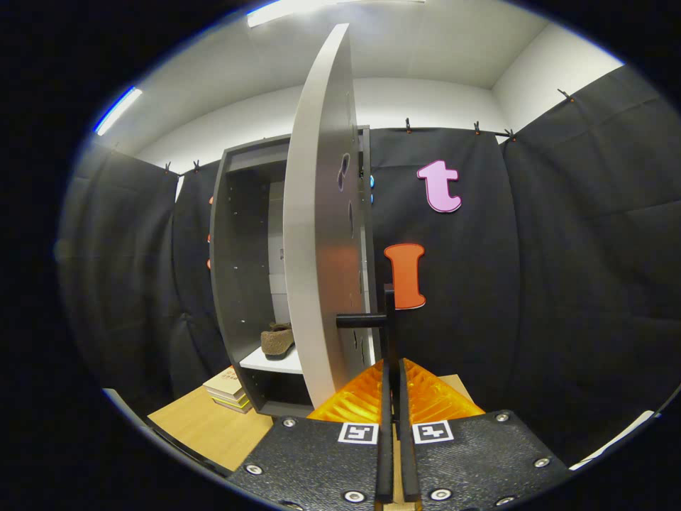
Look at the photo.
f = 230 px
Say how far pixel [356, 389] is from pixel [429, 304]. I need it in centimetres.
roughly 83.4 cm
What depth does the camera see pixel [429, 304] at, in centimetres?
About 84.6 cm from the camera.
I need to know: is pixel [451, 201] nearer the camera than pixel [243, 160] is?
No
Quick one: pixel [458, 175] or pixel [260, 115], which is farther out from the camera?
Pixel [260, 115] is further.
